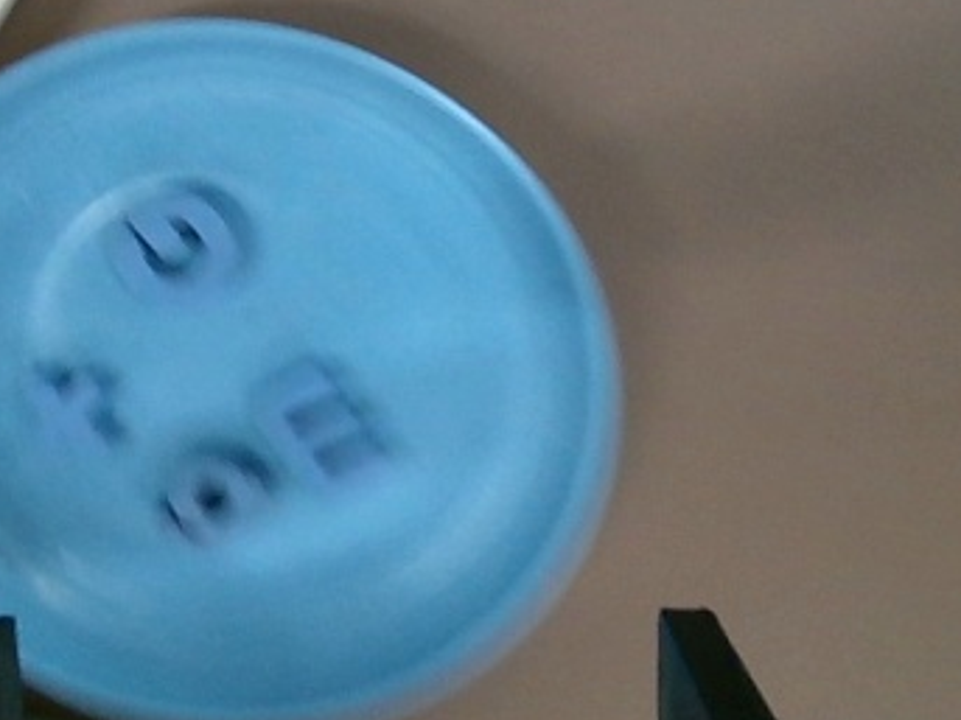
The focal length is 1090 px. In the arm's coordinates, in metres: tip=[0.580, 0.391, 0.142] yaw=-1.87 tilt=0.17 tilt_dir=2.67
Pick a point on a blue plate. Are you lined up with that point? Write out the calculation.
Blue plate: at (460, 264)
Spot straight below the gripper: (378, 314)
Error right in the image ≈ 0.023 m
Error up in the image ≈ 0.014 m
Image right, in the arm's axes = (cos(yaw), sin(yaw)) = (cos(-1.87), sin(-1.87)) = (-0.295, -0.956)
Image up, in the arm's axes = (-sin(yaw), cos(yaw)) = (0.956, -0.295)
Move = error right × image right + error up × image up = 0.023 × (-0.295, -0.956) + 0.014 × (0.956, -0.295) = (0.007, -0.026) m
New position = tip + move = (0.580, 0.391) + (0.007, -0.026) = (0.587, 0.365) m
Distance to move = √(0.007² + (-0.026)²) = 0.027 m
Lined up (within 0.02 m)? 0.027 ≥ 0.02, so no
